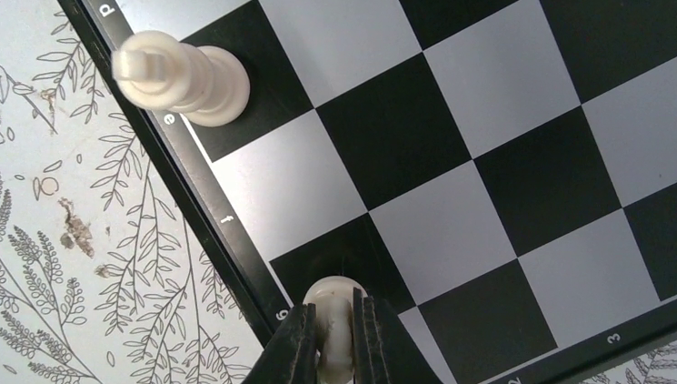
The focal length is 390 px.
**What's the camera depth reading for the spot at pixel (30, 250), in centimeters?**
12.8 cm

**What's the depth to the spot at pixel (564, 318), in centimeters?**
11.5 cm

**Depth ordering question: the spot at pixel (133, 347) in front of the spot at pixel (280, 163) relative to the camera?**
no

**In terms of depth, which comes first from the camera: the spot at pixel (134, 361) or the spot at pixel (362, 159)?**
the spot at pixel (362, 159)

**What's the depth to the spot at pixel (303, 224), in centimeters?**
10.9 cm

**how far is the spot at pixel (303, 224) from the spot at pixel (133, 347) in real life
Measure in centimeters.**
8.1 cm

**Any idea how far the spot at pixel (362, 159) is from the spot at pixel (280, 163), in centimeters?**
2.2 cm

